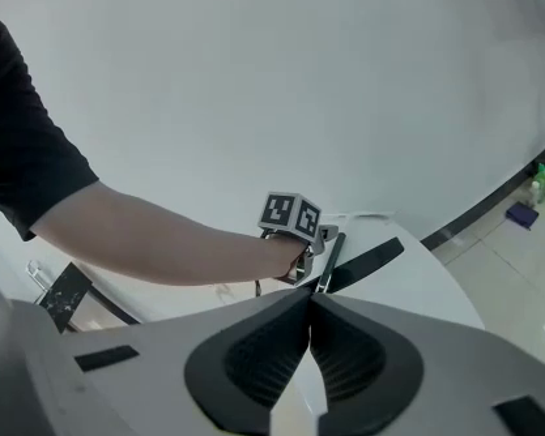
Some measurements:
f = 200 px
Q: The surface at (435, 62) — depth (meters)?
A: The surface at (435, 62) sits about 0.37 meters away.
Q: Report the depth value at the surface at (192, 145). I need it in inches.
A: It's roughly 21 inches from the lens.
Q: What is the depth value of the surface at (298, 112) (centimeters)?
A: Estimated at 49 centimeters.
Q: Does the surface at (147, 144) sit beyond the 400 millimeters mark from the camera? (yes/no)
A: Yes.
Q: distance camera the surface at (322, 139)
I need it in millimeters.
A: The surface at (322, 139) sits about 524 millimeters away.
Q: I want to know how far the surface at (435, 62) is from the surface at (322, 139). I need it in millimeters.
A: Roughly 467 millimeters in a straight line.
